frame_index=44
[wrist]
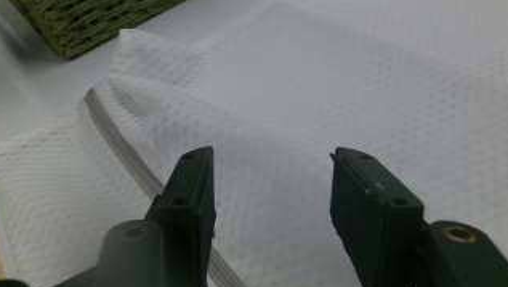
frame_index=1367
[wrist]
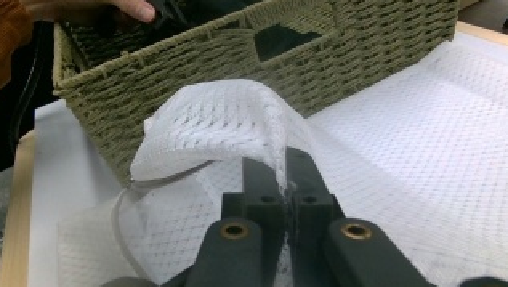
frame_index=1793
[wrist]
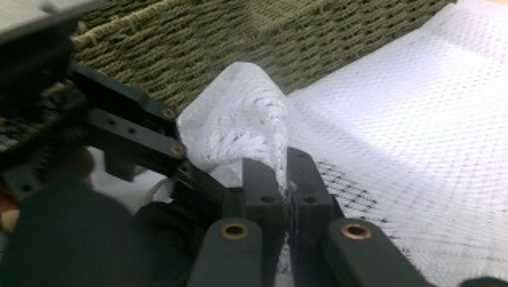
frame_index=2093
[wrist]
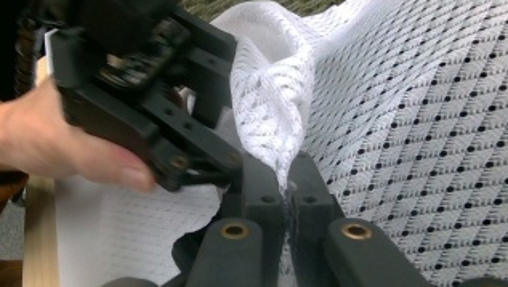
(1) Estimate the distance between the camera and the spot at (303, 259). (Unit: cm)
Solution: 8.3 centimetres
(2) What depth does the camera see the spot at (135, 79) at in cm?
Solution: 14.1 centimetres
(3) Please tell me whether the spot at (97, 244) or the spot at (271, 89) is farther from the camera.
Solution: The spot at (97, 244)
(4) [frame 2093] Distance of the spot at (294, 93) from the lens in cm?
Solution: 12.9 centimetres
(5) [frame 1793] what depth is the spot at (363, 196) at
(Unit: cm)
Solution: 23.0 centimetres
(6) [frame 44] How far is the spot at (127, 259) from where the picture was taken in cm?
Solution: 6.2 centimetres
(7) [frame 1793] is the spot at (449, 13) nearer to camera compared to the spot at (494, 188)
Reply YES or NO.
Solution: NO
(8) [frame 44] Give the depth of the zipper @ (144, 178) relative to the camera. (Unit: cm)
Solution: 20.4 centimetres
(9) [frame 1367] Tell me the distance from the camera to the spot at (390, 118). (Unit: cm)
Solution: 32.3 centimetres
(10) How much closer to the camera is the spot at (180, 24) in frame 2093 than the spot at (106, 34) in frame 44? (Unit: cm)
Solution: 14.2 centimetres
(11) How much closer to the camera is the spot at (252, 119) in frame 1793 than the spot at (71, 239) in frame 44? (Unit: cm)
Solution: 3.2 centimetres
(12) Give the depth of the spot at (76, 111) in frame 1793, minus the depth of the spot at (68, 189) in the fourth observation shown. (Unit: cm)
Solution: -11.6 centimetres
